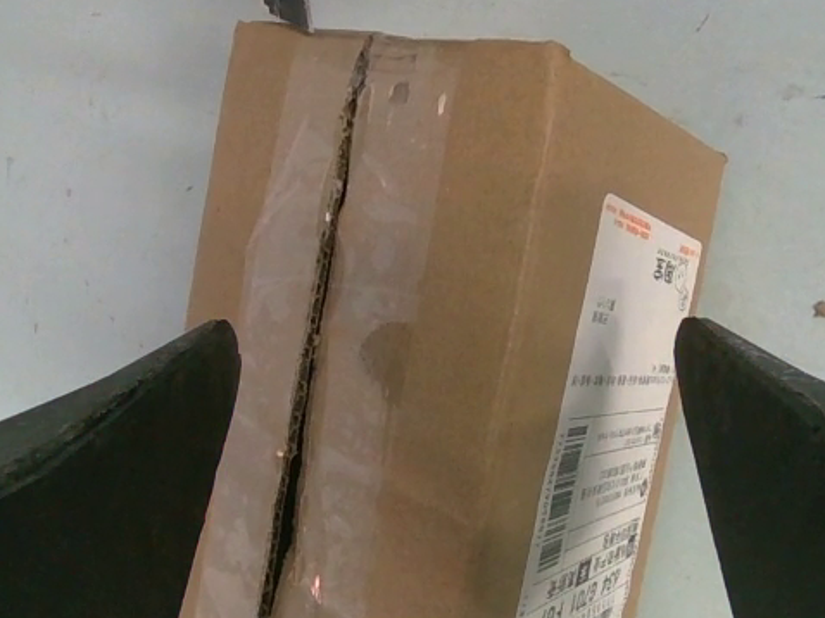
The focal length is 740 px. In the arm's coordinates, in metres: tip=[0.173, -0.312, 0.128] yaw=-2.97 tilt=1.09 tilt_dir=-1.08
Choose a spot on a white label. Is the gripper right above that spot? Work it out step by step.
White label: at (648, 256)
Spot straight below the gripper: (455, 333)
Error right in the image ≈ 0.023 m
Error up in the image ≈ 0.019 m
Image right, in the arm's axes = (cos(yaw), sin(yaw)) = (cos(-2.97), sin(-2.97)) = (-0.985, -0.171)
Image up, in the arm's axes = (-sin(yaw), cos(yaw)) = (0.171, -0.985)
Move = error right · image right + error up · image up = 0.023 · (-0.985, -0.171) + 0.019 · (0.171, -0.985) = (-0.019, -0.023) m
New position = tip + move = (0.173, -0.312) + (-0.019, -0.023) = (0.154, -0.335) m
Distance to move = √((-0.019)² + (-0.023)²) = 0.030 m
Lined up (within 0.02 m)? 0.030 ≥ 0.02, so no
